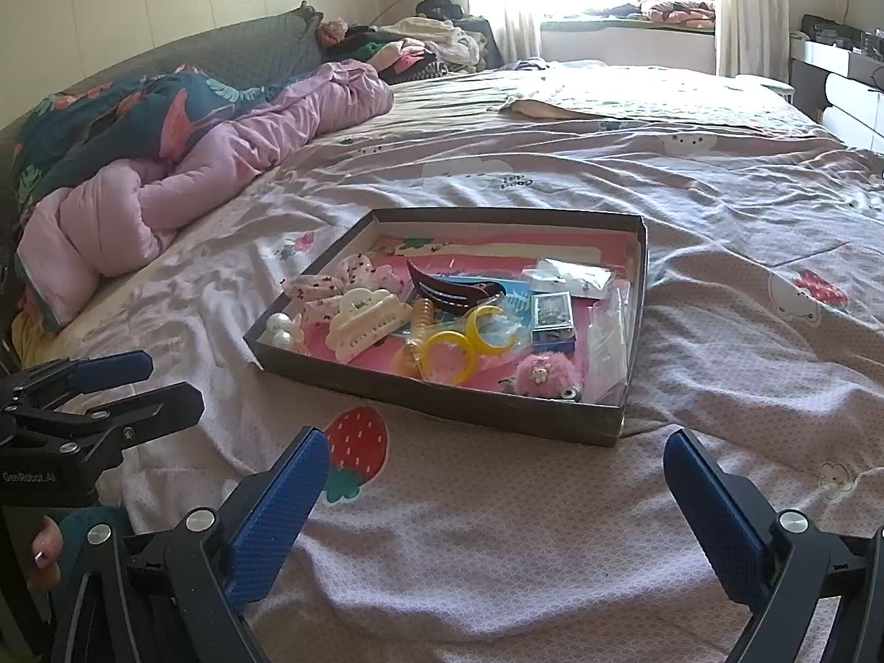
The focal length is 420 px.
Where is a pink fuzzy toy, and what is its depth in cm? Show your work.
Location: (547, 376)
Edges: (515, 375), (577, 375)
Apparent size = 577 - 515 = 62 px
Physical size ≈ 3.8 cm
Distance = focal length * physical size / apparent size = 420 * 3.8 / 62 = 25.7 cm
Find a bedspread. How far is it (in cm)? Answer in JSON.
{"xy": [524, 590], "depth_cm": 17.1}
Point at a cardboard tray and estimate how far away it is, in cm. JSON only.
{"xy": [573, 422], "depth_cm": 22.7}
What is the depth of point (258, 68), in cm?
149.2
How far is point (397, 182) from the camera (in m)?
0.624
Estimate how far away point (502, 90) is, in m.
1.223
